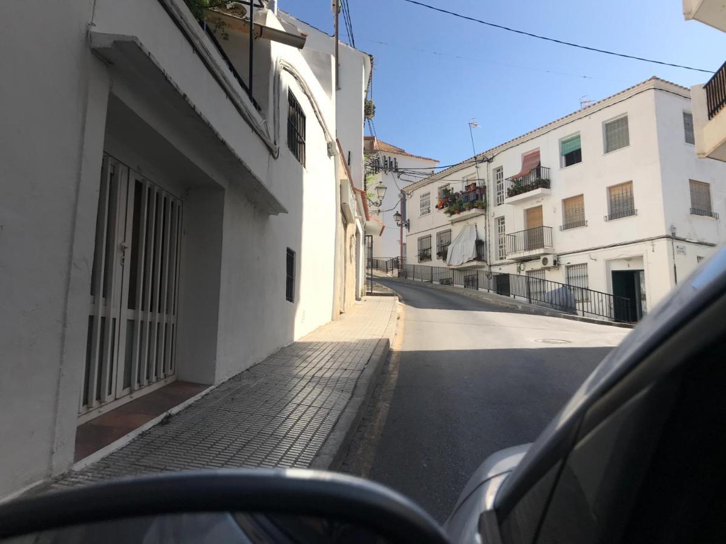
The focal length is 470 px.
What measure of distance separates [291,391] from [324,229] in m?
6.79

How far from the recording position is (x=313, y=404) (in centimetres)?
496

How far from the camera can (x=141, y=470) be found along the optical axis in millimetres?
3250

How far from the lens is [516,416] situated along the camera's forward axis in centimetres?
494

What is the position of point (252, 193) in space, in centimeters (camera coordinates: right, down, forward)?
(-148, -106, 631)

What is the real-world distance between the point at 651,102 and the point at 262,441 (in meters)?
20.7

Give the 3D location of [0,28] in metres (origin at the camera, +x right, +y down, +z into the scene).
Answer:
(-2.00, -1.34, 2.59)

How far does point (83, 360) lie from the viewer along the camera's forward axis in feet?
10.7

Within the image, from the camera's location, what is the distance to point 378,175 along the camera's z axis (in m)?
32.1

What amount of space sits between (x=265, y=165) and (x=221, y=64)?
146cm

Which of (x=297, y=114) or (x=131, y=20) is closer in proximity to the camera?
(x=131, y=20)

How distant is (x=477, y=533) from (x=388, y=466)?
2.70 meters

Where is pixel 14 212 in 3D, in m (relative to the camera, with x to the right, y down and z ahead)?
(-1.98, -0.34, 2.68)

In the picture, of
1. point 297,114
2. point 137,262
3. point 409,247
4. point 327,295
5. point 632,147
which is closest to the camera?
point 137,262

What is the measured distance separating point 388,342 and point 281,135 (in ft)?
14.0

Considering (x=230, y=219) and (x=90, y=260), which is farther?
(x=230, y=219)

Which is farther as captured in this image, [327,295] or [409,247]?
[409,247]

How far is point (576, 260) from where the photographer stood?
21.3 metres

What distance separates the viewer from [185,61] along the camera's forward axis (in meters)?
4.38

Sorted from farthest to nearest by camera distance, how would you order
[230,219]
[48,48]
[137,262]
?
1. [230,219]
2. [137,262]
3. [48,48]

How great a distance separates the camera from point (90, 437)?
3596 millimetres

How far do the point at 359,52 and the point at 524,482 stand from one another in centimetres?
2040

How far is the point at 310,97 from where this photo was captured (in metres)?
9.56
